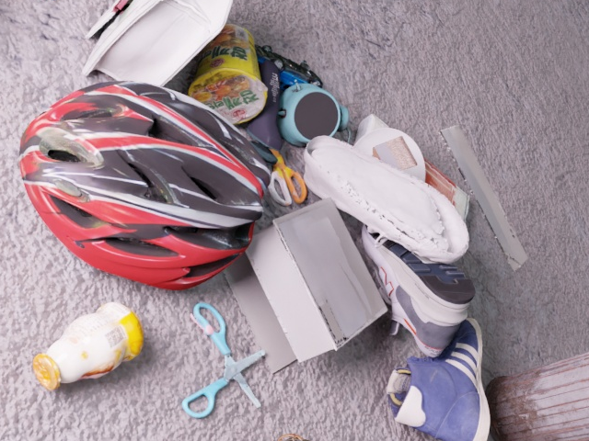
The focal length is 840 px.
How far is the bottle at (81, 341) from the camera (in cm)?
82.2
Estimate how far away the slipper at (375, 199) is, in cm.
110.1
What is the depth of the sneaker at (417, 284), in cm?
112.6
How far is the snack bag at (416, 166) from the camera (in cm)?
130.0
